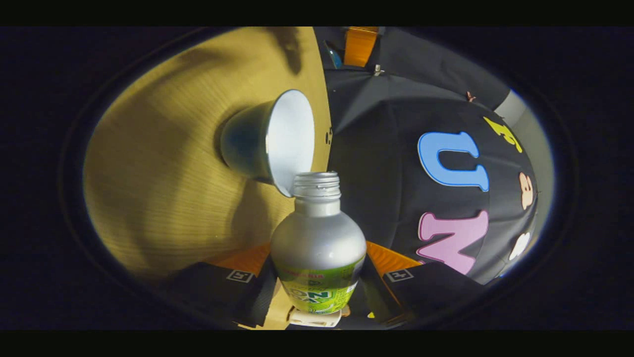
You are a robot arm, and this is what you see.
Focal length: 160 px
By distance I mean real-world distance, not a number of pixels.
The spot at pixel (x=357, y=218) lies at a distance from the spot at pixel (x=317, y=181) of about 18.0 in.
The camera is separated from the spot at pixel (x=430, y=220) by 15.4 in.
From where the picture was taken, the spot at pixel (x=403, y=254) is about 15.2 in away.
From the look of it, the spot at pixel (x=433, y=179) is 17.1 in from the camera.
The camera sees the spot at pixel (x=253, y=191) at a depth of 5.2 in.
